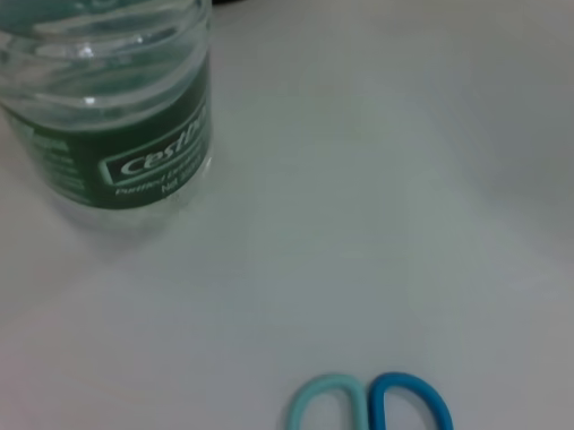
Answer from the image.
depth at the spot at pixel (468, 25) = 28.3 centimeters
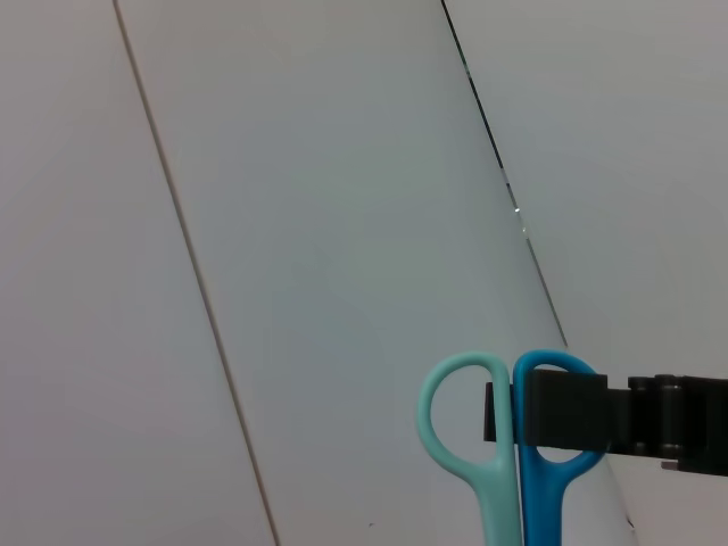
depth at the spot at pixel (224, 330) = 45.5 centimeters
